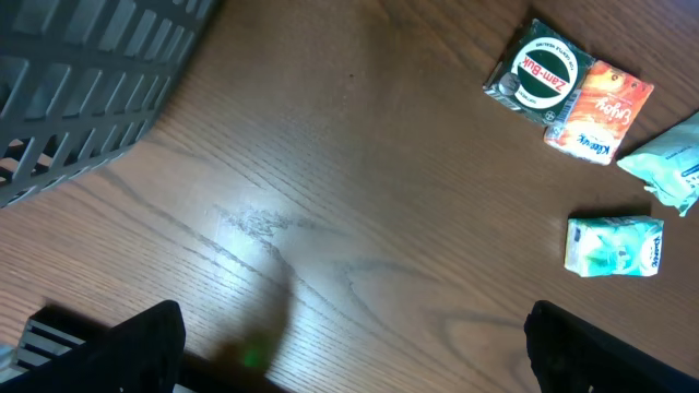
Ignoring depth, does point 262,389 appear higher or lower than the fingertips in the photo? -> Lower
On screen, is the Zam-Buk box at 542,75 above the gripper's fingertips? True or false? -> True
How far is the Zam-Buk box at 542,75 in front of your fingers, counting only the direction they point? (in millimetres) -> 233 millimetres
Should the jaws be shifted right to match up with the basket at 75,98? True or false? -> False
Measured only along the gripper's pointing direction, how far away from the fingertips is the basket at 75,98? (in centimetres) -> 10.7 centimetres
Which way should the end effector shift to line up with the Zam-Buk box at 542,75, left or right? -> Right
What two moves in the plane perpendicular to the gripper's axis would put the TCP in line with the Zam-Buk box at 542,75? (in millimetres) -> 156 millimetres to the right and 35 millimetres up
